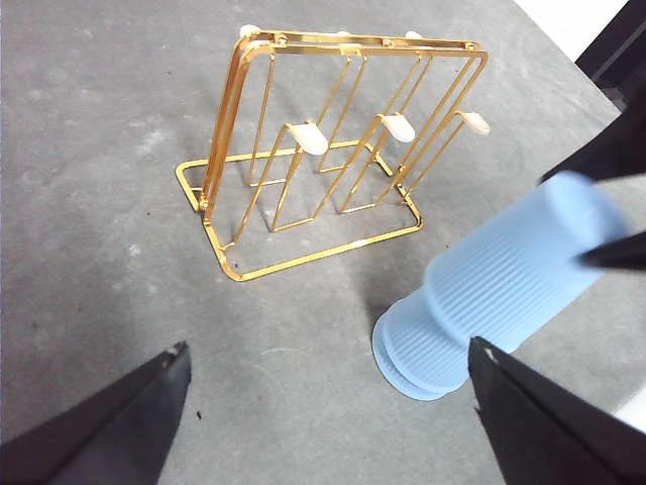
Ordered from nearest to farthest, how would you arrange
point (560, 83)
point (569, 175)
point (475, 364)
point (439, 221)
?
point (475, 364), point (569, 175), point (439, 221), point (560, 83)

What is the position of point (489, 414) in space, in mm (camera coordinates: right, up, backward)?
(37, -40, -108)

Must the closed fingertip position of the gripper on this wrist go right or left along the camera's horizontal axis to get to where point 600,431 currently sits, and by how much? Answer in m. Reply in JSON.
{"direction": "right", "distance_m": 0.044}

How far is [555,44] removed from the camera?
0.964 m

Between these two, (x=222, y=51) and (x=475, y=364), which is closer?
(x=475, y=364)

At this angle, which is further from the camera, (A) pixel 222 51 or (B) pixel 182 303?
(A) pixel 222 51

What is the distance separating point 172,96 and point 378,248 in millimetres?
259

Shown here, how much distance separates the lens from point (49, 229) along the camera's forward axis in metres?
0.344

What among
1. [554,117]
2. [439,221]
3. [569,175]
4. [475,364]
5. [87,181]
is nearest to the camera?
[475,364]

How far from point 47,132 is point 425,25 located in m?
0.627

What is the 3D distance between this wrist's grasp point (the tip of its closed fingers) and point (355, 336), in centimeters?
27.6

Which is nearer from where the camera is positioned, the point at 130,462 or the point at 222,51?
the point at 130,462

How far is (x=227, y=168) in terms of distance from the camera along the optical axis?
441 mm

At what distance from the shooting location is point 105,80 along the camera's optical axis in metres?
0.446

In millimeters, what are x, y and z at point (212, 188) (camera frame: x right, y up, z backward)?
(-93, 43, -363)

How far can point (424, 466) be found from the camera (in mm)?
353

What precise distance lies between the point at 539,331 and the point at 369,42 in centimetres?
34.0

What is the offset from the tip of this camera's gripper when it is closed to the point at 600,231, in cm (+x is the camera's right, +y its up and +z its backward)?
(13.7, 3.5, -11.4)

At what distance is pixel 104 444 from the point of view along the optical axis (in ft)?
0.275

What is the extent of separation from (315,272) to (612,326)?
36.2 centimetres

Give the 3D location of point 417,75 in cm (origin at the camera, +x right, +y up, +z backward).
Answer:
(12.8, 24.8, -68.0)

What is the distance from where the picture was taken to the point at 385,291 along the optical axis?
43.2 centimetres

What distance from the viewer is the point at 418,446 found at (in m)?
0.360

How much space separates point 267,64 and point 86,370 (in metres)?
0.404

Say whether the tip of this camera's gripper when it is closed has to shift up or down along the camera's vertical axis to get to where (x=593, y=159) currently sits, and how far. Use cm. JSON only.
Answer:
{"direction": "up", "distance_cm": 7.7}

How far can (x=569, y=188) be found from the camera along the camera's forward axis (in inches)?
9.87

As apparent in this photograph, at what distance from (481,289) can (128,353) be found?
238mm
